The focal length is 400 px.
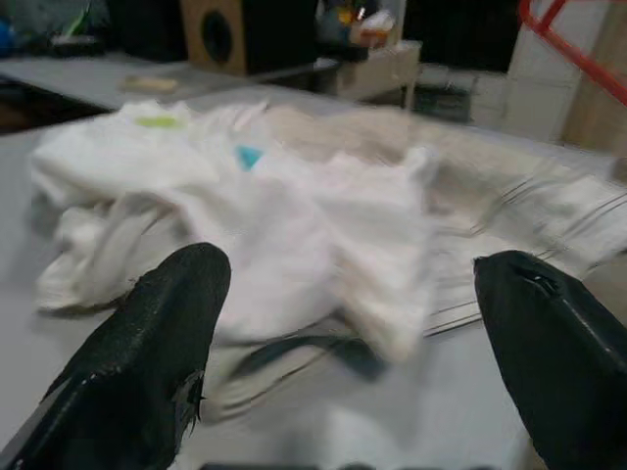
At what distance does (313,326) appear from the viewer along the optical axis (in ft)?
0.70

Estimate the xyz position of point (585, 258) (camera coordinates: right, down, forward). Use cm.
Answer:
(20.1, 1.2, 29.4)

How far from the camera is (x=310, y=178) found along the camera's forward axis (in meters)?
0.28

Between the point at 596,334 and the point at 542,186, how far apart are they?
324 mm

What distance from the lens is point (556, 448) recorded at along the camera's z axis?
0.07 meters

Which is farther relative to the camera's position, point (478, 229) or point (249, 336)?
point (478, 229)

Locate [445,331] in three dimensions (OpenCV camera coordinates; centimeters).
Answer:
(8.5, 5.9, 26.0)

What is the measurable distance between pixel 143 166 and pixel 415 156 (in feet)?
0.73

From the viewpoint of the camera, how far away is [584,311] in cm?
6.8

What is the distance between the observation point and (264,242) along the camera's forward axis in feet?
0.71

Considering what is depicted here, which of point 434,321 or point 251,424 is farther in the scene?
point 434,321

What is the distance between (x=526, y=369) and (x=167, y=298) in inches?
2.79

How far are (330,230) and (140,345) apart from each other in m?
0.19

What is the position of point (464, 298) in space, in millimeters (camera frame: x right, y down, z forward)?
(105, 40, 281)

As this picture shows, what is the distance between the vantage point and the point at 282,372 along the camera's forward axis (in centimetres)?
22.5

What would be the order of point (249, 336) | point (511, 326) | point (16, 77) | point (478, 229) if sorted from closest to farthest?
point (511, 326) → point (249, 336) → point (478, 229) → point (16, 77)

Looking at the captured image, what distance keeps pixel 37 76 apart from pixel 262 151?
2.673ft

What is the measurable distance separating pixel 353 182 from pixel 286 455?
7.00 inches

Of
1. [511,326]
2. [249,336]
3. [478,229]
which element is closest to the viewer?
[511,326]

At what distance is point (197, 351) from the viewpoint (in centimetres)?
8.1

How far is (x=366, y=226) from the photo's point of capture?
25.6 cm

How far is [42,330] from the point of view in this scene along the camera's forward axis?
0.26 m

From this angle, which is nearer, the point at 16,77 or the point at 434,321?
the point at 434,321
